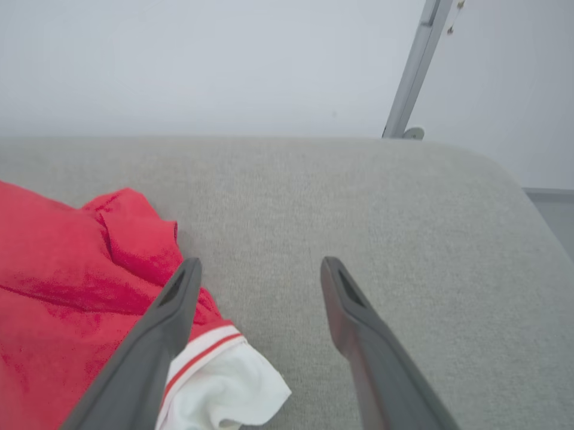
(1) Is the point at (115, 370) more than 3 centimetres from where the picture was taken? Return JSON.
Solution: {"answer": true}
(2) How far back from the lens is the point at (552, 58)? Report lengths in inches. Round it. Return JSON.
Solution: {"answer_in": 23}
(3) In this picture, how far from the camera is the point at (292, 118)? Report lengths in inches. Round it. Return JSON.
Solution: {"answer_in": 23}
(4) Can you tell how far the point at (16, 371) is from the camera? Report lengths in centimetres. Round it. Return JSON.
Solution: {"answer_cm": 18}
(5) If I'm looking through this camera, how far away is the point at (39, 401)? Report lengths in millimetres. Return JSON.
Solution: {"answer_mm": 173}
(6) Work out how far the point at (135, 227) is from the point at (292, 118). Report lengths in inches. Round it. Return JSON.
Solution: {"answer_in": 17}
